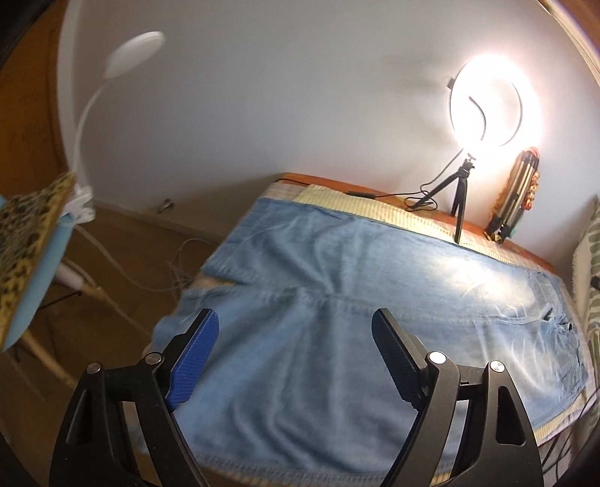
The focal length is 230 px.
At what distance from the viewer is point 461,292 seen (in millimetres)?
313

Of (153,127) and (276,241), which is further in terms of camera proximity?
(153,127)

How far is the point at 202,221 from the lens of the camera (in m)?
0.831

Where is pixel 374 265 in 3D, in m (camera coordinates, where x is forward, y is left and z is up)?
(0.345, -0.118, -0.028)

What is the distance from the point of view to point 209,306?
249mm

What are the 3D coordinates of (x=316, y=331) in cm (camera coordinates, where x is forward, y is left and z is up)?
(24.9, -2.0, -9.4)

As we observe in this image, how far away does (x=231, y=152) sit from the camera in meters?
0.617

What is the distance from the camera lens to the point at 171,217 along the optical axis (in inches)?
34.03

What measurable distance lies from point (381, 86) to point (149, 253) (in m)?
0.949

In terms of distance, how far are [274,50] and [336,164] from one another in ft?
1.122

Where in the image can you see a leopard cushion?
(26,244)

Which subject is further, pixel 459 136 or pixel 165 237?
pixel 165 237

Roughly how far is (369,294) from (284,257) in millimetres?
131

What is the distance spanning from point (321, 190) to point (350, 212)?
3.93 inches

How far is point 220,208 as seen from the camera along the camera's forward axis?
2.507ft

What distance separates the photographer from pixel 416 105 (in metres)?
0.413

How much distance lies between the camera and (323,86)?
17.47 inches

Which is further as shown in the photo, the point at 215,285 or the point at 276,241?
the point at 276,241
